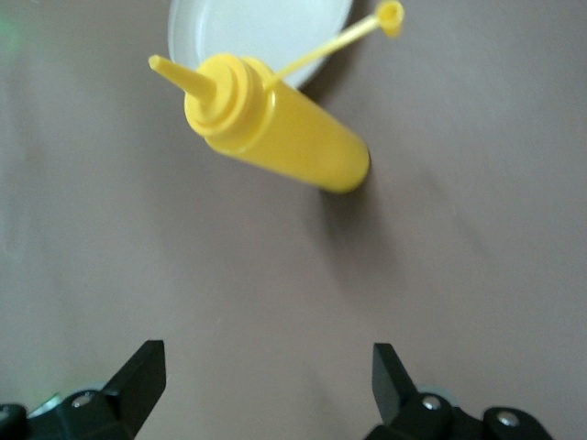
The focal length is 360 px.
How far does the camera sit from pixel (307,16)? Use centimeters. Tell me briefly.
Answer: 30.2 centimeters.
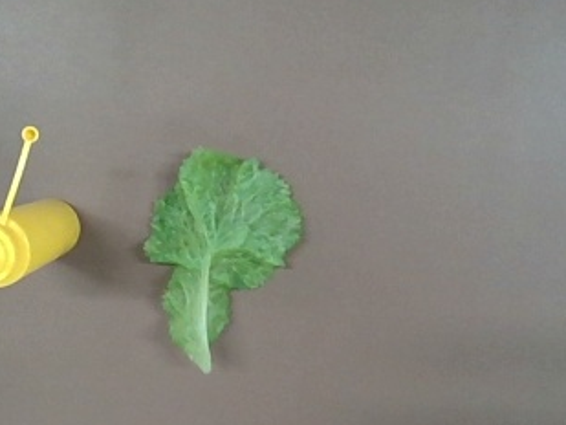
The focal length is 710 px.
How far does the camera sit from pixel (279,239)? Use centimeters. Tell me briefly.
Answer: 56.9 centimeters.
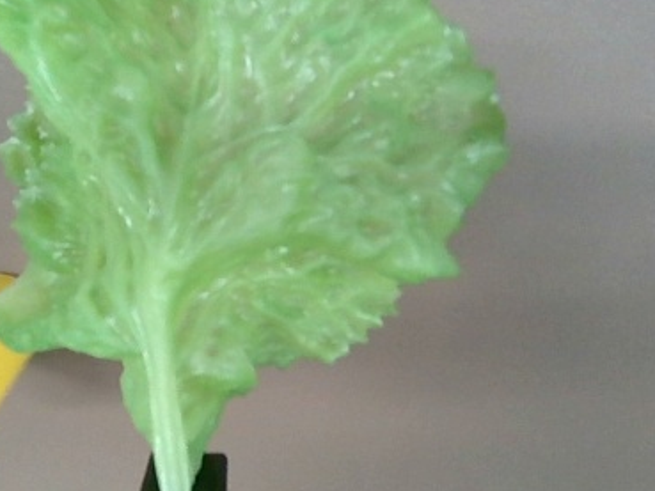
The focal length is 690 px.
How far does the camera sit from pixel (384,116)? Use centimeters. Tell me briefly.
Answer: 15.1 centimeters.
